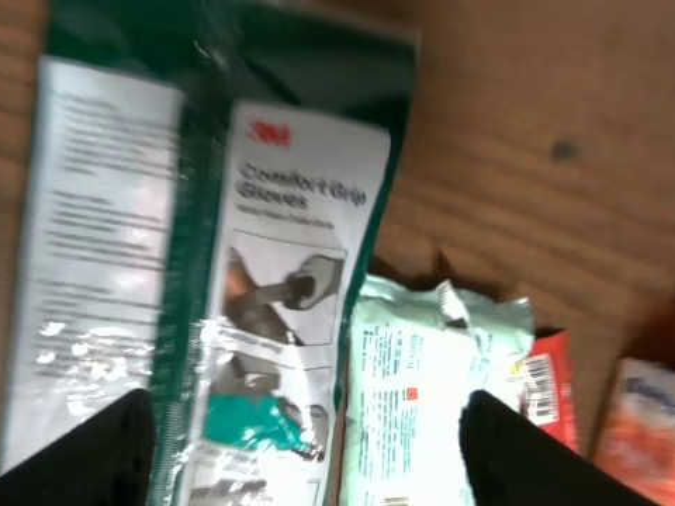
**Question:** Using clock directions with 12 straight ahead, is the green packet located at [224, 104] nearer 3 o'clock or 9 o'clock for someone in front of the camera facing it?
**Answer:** 3 o'clock

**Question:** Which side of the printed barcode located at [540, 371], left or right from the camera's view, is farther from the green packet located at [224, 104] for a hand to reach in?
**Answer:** right

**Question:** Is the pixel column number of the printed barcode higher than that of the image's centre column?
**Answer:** yes

